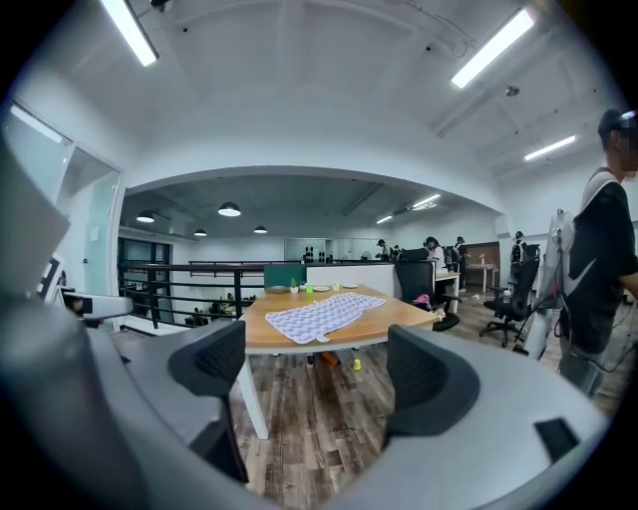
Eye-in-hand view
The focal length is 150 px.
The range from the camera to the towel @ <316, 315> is 0.757 m.
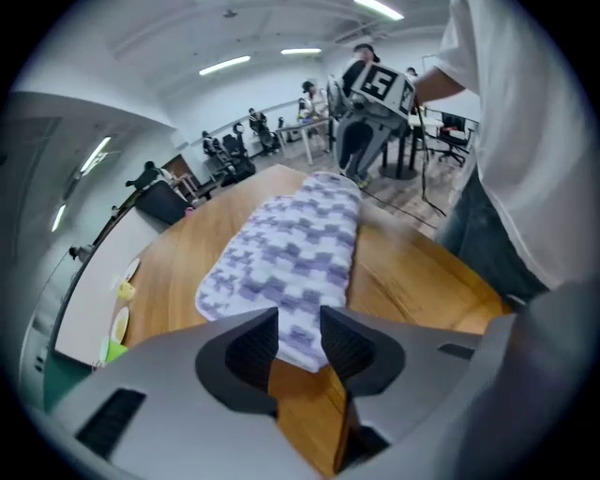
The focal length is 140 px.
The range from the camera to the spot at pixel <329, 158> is 2.802 m.
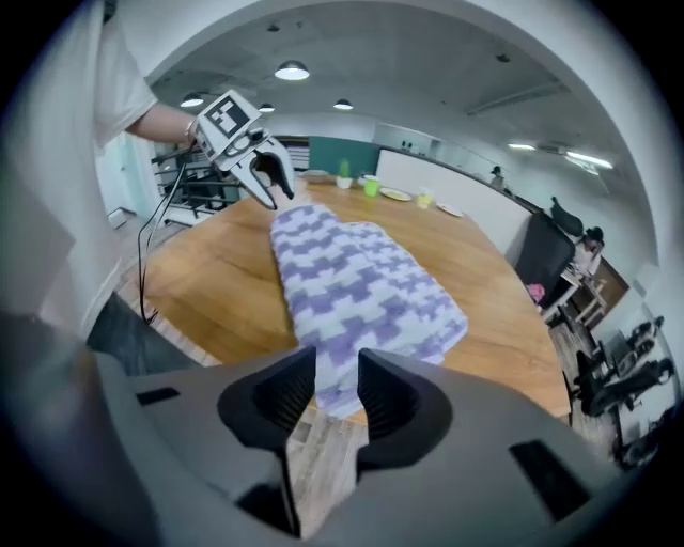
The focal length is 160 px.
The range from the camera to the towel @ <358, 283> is 0.237 m.
